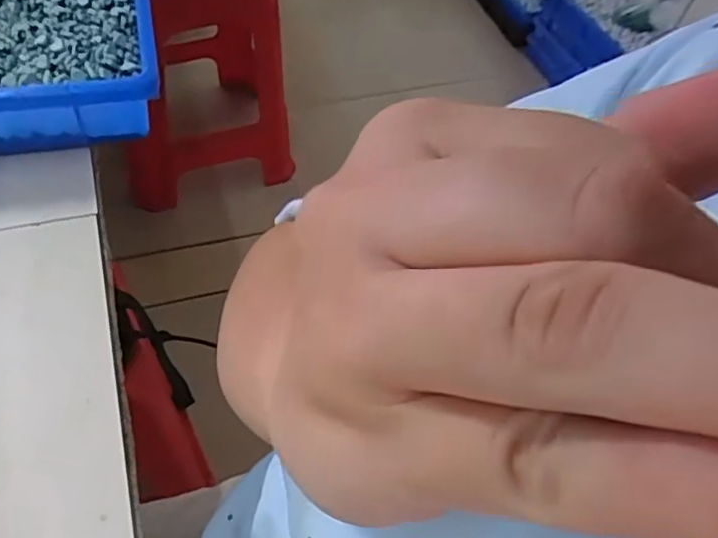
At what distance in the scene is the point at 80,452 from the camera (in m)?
0.321

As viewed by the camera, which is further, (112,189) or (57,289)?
(112,189)

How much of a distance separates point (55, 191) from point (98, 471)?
22.6 cm

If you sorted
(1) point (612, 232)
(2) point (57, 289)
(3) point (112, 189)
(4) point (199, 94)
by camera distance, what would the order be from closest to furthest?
(1) point (612, 232), (2) point (57, 289), (3) point (112, 189), (4) point (199, 94)

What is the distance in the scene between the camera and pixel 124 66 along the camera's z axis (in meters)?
0.491

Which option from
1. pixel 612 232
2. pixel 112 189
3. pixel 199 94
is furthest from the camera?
pixel 199 94

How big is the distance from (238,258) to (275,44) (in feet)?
1.649

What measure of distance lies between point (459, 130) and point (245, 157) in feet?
4.638

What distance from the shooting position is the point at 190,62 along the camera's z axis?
158.2 cm

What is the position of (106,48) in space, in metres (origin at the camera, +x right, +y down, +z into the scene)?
(-0.212, -0.183, 0.493)

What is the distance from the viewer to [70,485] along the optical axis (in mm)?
309

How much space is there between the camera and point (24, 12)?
0.532 metres

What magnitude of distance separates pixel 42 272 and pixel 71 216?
5.4 cm

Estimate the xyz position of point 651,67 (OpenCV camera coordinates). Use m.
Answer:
(0.093, -0.066, 0.234)

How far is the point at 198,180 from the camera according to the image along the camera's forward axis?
1448mm

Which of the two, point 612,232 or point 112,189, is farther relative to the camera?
point 112,189

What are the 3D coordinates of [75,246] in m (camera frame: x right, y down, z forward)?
(-0.200, -0.017, 0.405)

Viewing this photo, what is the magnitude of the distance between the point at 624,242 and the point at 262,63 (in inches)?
61.24

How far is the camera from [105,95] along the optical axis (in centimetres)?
42.4

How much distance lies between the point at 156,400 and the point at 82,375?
356 millimetres

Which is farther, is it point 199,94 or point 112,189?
point 199,94

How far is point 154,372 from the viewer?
2.287 feet

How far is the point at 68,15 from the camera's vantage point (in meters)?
0.524
